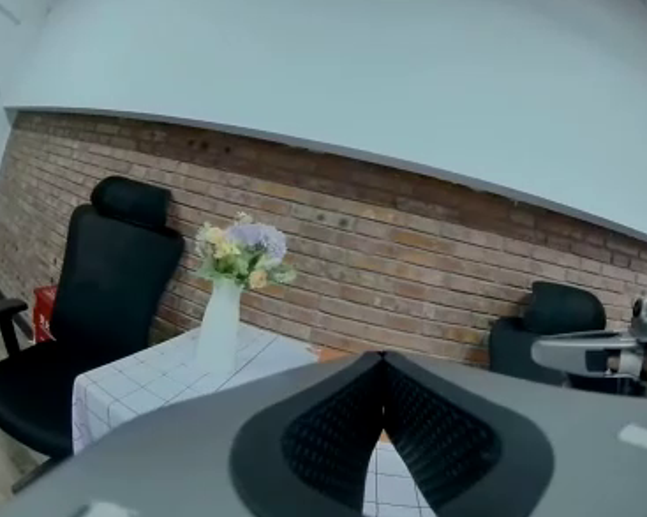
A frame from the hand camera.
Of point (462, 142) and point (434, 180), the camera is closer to point (462, 142).
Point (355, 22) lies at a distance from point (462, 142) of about 24.7 inches.
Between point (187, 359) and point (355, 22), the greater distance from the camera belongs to point (355, 22).
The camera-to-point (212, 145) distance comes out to 40.4 inches.
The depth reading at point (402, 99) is 29.3 inches.
